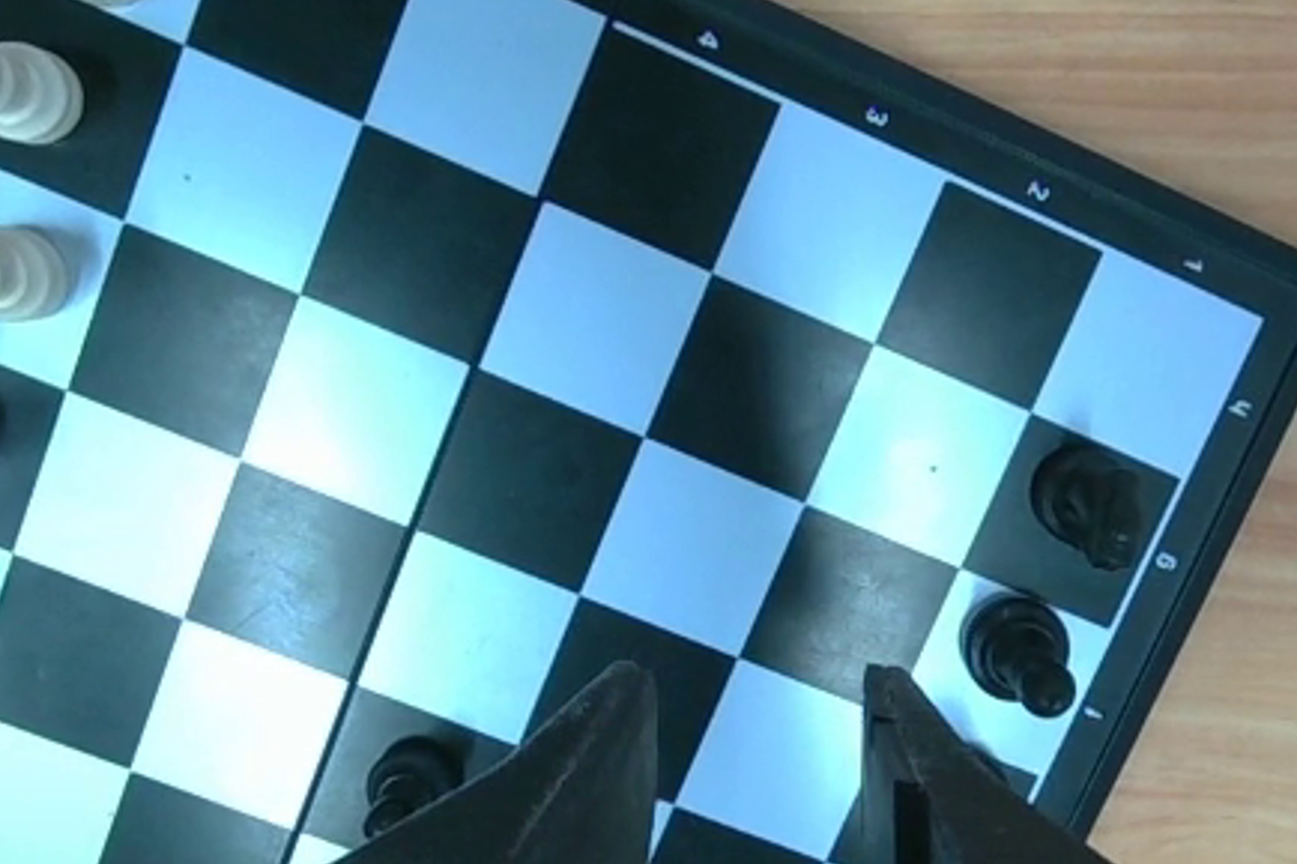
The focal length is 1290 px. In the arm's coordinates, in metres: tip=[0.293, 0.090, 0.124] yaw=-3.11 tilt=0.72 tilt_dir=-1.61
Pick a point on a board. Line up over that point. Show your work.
Board: at (593, 333)
Where the gripper would land: (744, 563)
Gap right in the image: about -0.027 m
Gap up in the image: about 0.042 m
Image right, in the arm's axes = (cos(yaw), sin(yaw)) = (cos(-3.11), sin(-3.11)) = (-1.000, -0.032)
Image up, in the arm's axes = (-sin(yaw), cos(yaw)) = (0.032, -1.000)
Move = gap right * image right + gap up * image up = -0.027 * (-1.000, -0.032) + 0.042 * (0.032, -1.000) = (0.028, -0.041) m
Goal = tip + move = (0.293, 0.090) + (0.028, -0.041) = (0.321, 0.049) m
Distance to move = sqrt(0.028^2 + (-0.041)^2) = 0.050 m
Already lined up (within 0.02 m)? 0.050 >= 0.02, so no
